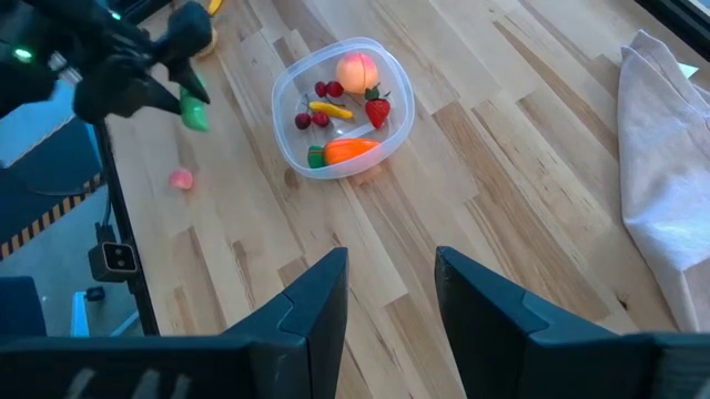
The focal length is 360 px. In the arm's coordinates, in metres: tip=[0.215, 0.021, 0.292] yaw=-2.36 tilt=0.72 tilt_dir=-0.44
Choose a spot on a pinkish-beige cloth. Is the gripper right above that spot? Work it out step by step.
Pinkish-beige cloth: at (663, 110)
Where the gripper would land: (454, 301)
Error right in the picture ≈ 0.231 m
Error up in the picture ≈ 0.192 m
Picture right, in the arm's axes = (cos(yaw), sin(yaw)) = (cos(-2.36), sin(-2.36)) = (-0.710, -0.704)
Picture up, in the arm's axes = (-sin(yaw), cos(yaw)) = (0.704, -0.710)
Move = error right · picture right + error up · picture up = 0.231 · (-0.710, -0.704) + 0.192 · (0.704, -0.710) = (-0.029, -0.299) m
Goal = tip + move = (0.215, 0.021) + (-0.029, -0.299) = (0.186, -0.278) m
Distance to move = √((-0.029)² + (-0.299)²) = 0.300 m
Lined up (within 0.02 m)? 0.300 ≥ 0.02, so no
